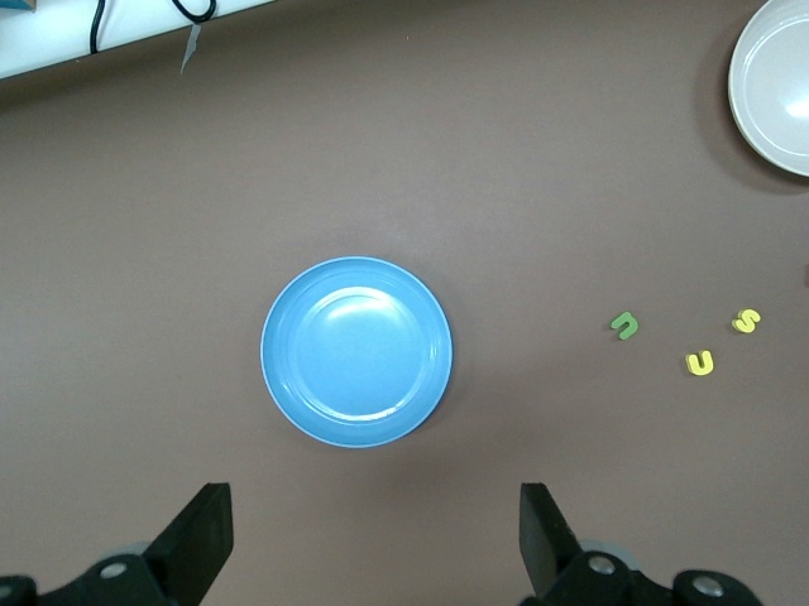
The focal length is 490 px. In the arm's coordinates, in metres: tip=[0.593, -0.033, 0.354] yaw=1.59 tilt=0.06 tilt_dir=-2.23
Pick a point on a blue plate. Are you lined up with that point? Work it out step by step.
Blue plate: pixel (355, 340)
Spot straight below the gripper: (415, 351)
Gap right in the picture ≈ -0.064 m
Gap up in the picture ≈ 0.012 m
Picture right, in the arm's axes = (cos(yaw), sin(yaw)) = (cos(1.59), sin(1.59)) = (-0.019, 1.000)
Picture up, in the arm's axes = (-sin(yaw), cos(yaw)) = (-1.000, -0.019)
Move = gap right * picture right + gap up * picture up = -0.064 * (-0.019, 1.000) + 0.012 * (-1.000, -0.019) = (-0.011, -0.064) m
New position = tip + move = (0.593, -0.033) + (-0.011, -0.064) = (0.582, -0.097) m
Distance to move = sqrt((-0.011)^2 + (-0.064)^2) = 0.065 m
Lined up (within 0.02 m)? 0.065 >= 0.02, so no
